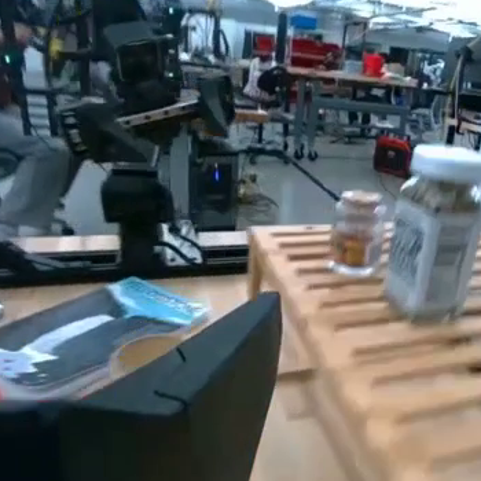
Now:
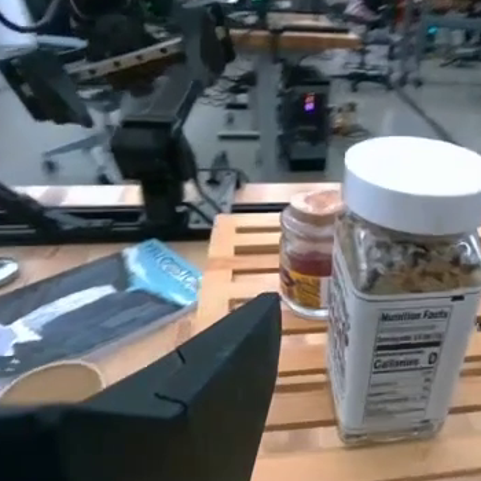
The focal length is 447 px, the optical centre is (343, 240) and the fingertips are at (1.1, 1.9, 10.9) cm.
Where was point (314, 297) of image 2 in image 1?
[360, 258]
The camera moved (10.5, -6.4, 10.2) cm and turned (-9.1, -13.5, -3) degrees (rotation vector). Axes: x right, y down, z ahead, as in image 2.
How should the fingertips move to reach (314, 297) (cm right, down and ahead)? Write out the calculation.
In image 1: (360, 258)
Lens distortion: small
With the camera's turn undone = (360, 258) rotated by (9.1, 13.5, 3) degrees = (470, 190)
Disparity in x = 470 - 314 = 156 px
Pixels from centre = 470 - 343 = 127 px
Depth = (focal length * move right - pixels from centre * move ahead) / disparity = (447 * 10.5 - 127 * 10.2) / 156 = (4693.5 - 1295.4) / 156 = 3398.1 / 156 = 21.8 cm
Right of the camera = (x - centre x) * depth / focal length = (314 - 343) * 21.8 / 447 = -1.4 cm
Down from the camera = (y - centre y) * depth / focal length = (297 - 240) * 21.8 / 447 = 2.8 cm
Offset = (right, down, depth) - fingertips = (-1.4, 2.8, 21.8) - (1.1, 1.9, 10.9) = (-2.5, 0.9, 10.9) cm
Between the fingers? no
